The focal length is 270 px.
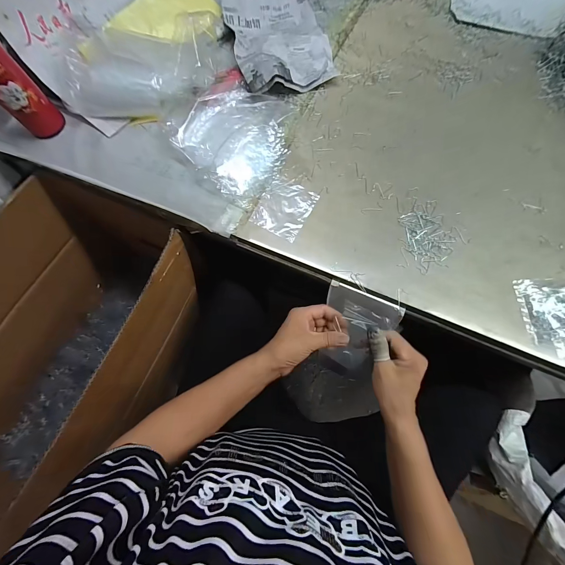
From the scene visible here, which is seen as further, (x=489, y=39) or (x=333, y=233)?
(x=489, y=39)

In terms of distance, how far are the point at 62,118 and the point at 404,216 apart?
0.662m

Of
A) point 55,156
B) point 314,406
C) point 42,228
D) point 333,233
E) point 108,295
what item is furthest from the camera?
point 314,406

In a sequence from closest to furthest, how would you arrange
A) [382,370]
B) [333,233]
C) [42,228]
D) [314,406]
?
[382,370] < [333,233] < [42,228] < [314,406]

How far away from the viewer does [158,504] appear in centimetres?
23.1

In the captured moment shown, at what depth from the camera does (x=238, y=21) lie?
586mm

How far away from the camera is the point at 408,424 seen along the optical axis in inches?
13.47

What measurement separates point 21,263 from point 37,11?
0.481 metres

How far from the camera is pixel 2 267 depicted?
1.776 feet

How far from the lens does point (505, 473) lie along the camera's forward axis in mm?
461

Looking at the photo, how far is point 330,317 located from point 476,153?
1.343ft

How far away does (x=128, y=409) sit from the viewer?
502mm

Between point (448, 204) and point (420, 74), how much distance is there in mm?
311

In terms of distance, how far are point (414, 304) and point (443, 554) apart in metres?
0.291

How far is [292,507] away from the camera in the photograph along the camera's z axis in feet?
0.867

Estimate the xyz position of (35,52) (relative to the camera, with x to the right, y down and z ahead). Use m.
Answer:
(-0.462, -0.430, 0.514)

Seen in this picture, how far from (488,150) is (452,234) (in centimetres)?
19.9

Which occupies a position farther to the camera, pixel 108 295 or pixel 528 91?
pixel 108 295

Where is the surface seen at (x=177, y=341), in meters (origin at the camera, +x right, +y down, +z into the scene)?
(-0.230, 0.128, 0.601)

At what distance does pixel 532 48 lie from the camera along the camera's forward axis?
1.890 feet

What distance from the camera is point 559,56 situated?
1.775 ft

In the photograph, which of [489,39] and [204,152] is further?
[489,39]

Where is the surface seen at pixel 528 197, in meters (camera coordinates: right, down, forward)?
(0.419, -0.145, 0.468)
